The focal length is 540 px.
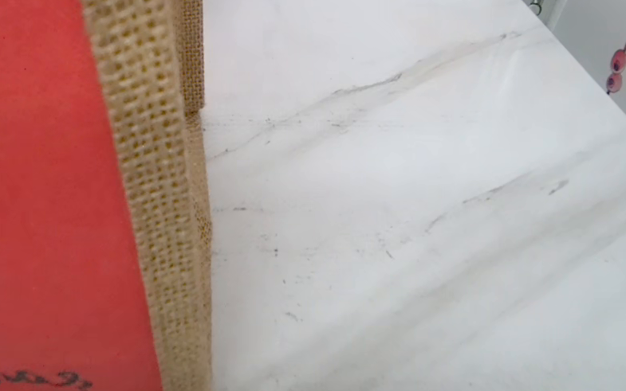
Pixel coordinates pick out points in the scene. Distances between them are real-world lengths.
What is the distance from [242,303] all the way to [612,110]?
10.25 inches

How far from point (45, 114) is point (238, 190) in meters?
0.18

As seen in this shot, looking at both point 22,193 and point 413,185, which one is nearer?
point 22,193

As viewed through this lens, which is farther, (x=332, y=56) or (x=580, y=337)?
(x=332, y=56)

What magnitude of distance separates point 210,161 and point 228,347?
9.8cm

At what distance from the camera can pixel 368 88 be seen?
0.33 meters

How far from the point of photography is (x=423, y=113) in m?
0.32

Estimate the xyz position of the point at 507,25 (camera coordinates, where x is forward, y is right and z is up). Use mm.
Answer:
(404, 139, 117)

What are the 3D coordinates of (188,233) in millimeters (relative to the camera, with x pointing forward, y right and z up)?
(108, -26, -7)

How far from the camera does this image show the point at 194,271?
0.12 meters

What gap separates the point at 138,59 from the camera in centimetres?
7.9

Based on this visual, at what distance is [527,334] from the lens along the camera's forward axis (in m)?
0.23

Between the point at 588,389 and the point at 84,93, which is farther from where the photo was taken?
the point at 588,389

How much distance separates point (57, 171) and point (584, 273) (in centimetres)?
23.6

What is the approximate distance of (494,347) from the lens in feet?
0.74

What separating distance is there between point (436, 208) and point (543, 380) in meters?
0.08

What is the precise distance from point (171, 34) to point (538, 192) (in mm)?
252

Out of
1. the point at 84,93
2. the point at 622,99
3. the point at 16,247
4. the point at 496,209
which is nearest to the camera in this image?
the point at 84,93

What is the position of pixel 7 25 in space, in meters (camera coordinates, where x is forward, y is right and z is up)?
(0.073, -0.045, 0.023)

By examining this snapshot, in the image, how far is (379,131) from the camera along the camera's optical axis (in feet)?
1.00

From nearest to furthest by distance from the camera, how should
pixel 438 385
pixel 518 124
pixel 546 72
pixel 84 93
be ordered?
pixel 84 93 → pixel 438 385 → pixel 518 124 → pixel 546 72

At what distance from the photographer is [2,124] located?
85 mm

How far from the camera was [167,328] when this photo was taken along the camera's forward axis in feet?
0.42
